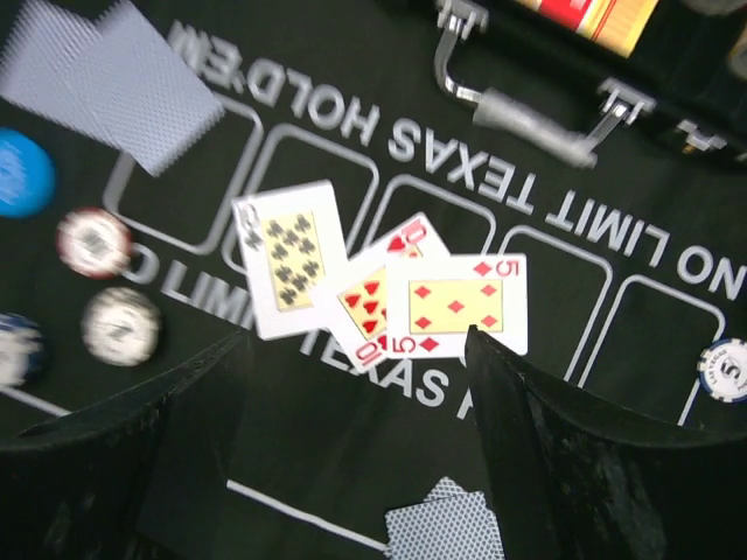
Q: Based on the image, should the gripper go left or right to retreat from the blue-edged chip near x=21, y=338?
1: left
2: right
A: 2: right
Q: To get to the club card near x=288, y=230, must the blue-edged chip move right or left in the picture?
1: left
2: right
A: 2: right
